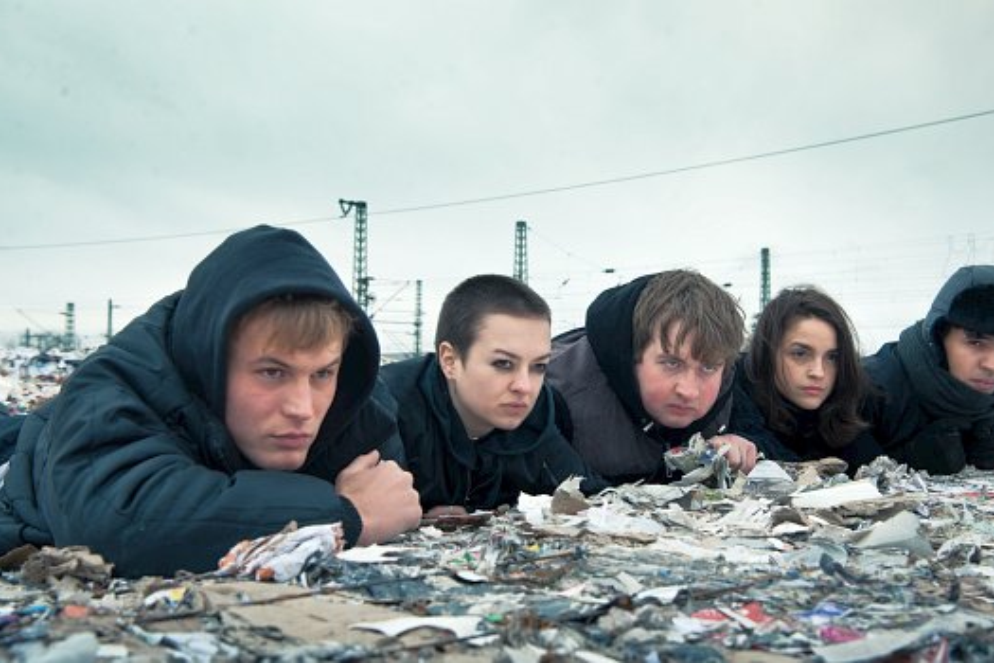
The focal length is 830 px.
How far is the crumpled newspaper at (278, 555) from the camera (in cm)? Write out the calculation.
Endpoints: (213, 573), (343, 530)
True size ~ 36.3 cm
Size in pixels = sqrt((343 - 213)**2 + (573 - 530)**2) = 137 px
Depth = focal length * true size / size in pixels = 830 * 36.3 / 137 = 219.9 cm
